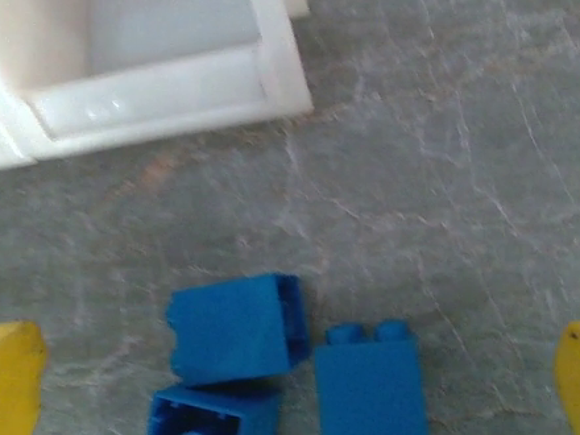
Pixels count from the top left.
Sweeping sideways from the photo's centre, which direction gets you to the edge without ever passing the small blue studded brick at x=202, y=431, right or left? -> Right
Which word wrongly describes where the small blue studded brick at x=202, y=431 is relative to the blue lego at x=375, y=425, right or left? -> Right
